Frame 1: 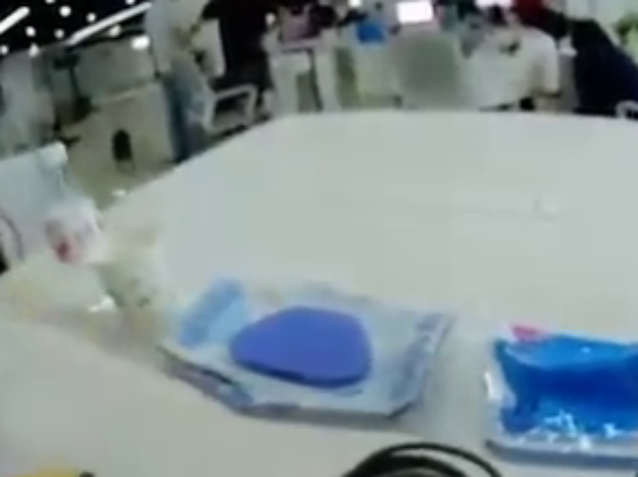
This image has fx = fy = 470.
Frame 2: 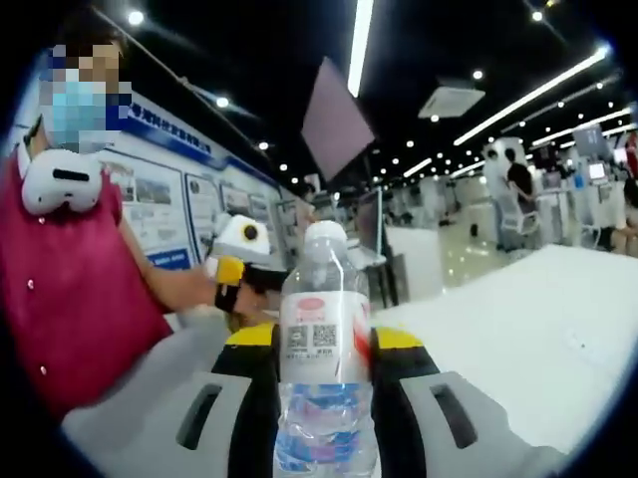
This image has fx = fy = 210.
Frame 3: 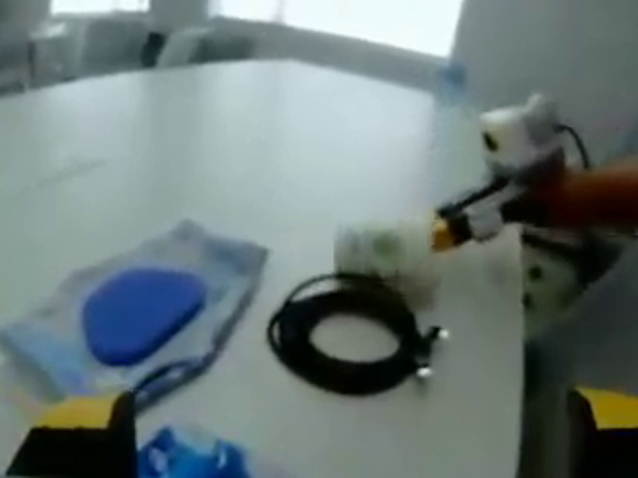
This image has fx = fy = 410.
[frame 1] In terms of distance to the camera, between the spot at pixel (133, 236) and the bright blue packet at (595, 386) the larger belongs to the spot at pixel (133, 236).
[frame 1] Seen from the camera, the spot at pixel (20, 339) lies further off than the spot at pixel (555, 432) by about 20.9 cm.
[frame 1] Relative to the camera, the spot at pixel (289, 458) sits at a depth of 26.0 cm.
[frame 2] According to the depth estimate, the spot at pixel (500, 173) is 226.2 cm from the camera.
